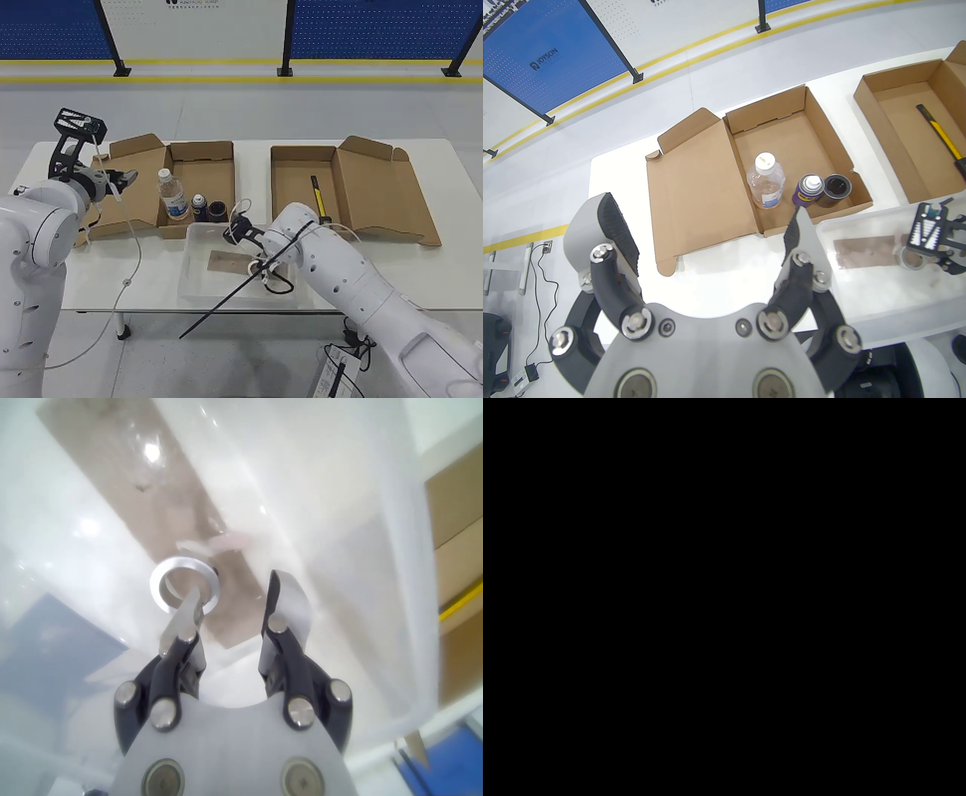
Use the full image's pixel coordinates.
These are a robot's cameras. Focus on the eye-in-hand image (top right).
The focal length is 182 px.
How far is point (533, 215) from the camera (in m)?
1.857
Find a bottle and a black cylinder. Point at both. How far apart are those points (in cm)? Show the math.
Bottle: pixel (766, 181), depth ≈ 30.2 cm
Black cylinder: pixel (835, 189), depth ≈ 35.1 cm
Difference across the image ≈ 15.4 cm
Depth difference = 35.1 − 30.2 = 4.9 cm
Straight-line distance = √(difference across the image² + depth difference²) = √(15.4² + 4.9²) = 16.2 cm
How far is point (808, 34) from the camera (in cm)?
158.6
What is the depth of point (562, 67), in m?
1.837
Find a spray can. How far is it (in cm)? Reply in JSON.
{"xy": [808, 190], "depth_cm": 32.4}
